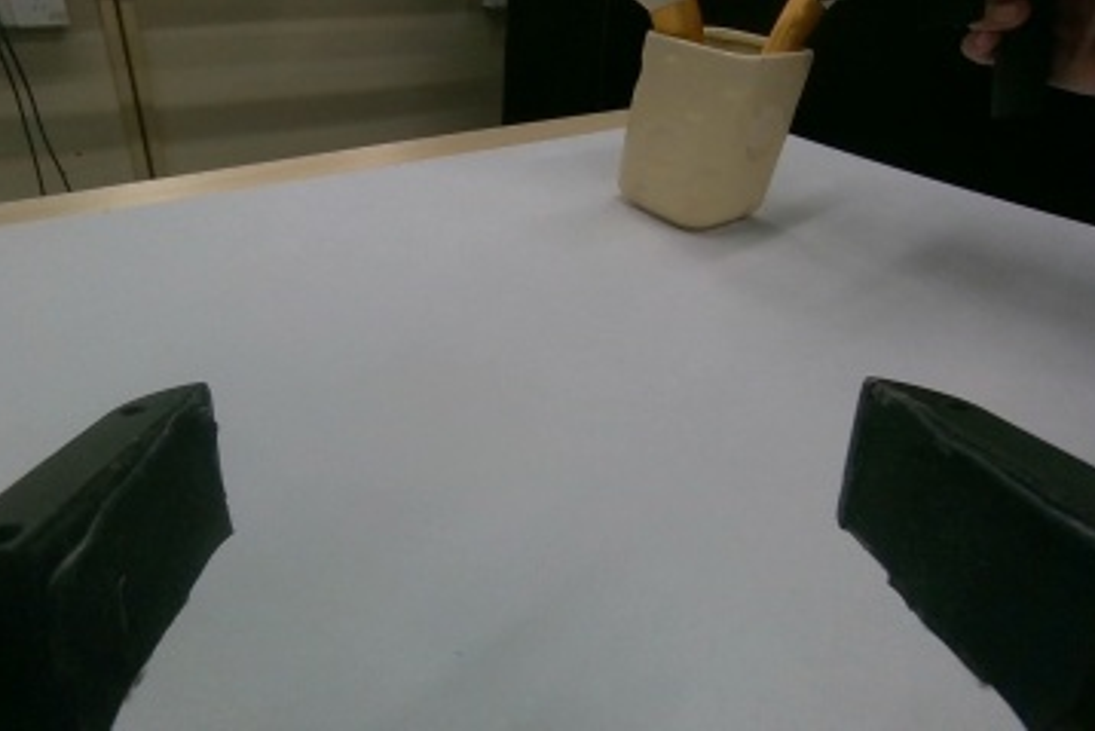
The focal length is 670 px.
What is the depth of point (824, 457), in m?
0.263
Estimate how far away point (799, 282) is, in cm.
38.7
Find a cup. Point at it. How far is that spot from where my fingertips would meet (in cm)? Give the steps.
Where the fingertips would meet: at (522, 408), depth ≈ 11.4 cm
Cup: at (711, 126), depth ≈ 39.3 cm
Ahead = object depth − fingertip depth = 39.3 − 11.4 = 27.9 cm
Right of the fingertips ≈ 13.6 cm
Down from the fingertips ≈ -14.9 cm
Total distance = √(ahead² + right² + down²) = √(27.9² + 13.6² + (-14.9)²) = 34.4 cm
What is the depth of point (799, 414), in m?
0.284
